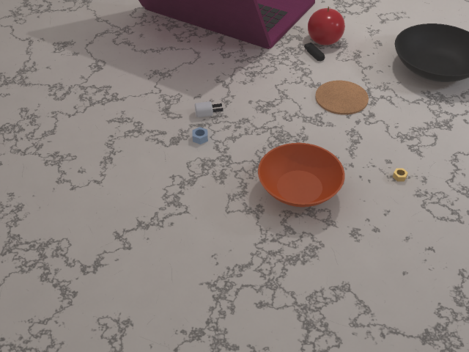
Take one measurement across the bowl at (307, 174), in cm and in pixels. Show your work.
Real size ≈ 13.1 cm
Edge pixels: (258, 174), (344, 174)
Apparent size = 344 - 258 = 86 px
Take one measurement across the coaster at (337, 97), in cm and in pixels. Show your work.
Real size ≈ 9.4 cm
Edge pixels: (316, 97), (368, 97)
Apparent size = 368 - 316 = 52 px
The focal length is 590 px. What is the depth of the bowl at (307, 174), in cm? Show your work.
Distance from the camera = focal length · real size / apparent size = 590 · 13.1 / 86 = 89.9 cm
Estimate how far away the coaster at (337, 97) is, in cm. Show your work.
Distance from the camera = focal length · real size / apparent size = 590 · 9.4 / 52 = 106.7 cm
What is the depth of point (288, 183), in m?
0.926
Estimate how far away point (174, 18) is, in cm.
127.1
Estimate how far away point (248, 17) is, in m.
1.108
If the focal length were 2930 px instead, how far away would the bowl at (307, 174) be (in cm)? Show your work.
Distance from the camera = focal length · real size / apparent size = 2930 · 13.1 / 86 = 446.3 cm
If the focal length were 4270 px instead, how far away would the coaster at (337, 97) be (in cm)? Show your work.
Distance from the camera = focal length · real size / apparent size = 4270 · 9.4 / 52 = 771.9 cm
